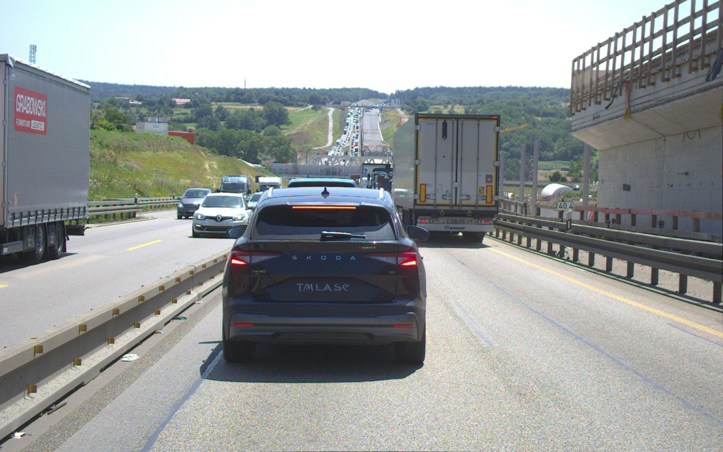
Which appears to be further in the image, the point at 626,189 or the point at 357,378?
the point at 626,189

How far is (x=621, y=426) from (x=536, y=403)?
3.40 ft

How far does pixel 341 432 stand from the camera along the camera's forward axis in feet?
27.3

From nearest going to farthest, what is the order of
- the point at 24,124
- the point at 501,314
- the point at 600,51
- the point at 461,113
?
the point at 501,314
the point at 24,124
the point at 461,113
the point at 600,51

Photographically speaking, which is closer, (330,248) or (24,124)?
(330,248)

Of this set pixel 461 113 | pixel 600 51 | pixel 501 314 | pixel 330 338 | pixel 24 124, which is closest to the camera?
pixel 330 338

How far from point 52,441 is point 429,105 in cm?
3159

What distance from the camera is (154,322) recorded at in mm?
14155

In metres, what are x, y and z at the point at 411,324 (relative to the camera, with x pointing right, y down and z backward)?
(0.43, 0.84, -10.51)

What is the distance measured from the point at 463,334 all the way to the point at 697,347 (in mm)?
2558

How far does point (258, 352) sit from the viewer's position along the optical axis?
1066 centimetres

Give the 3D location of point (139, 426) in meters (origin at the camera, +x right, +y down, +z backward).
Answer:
(-1.46, 1.35, -8.55)

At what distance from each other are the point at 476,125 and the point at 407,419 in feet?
100

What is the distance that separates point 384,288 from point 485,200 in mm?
28771

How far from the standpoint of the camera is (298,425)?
8.56m

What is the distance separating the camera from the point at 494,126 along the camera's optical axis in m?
39.0

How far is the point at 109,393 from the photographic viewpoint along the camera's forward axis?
9965 millimetres

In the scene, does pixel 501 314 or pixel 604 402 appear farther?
pixel 501 314

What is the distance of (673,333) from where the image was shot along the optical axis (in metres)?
14.9

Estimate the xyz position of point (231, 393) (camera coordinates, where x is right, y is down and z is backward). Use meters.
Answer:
(-0.99, 1.32, -10.00)

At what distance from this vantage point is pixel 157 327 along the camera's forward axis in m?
13.7

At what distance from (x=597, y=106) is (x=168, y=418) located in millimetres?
38363

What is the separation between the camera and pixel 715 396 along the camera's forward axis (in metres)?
9.98
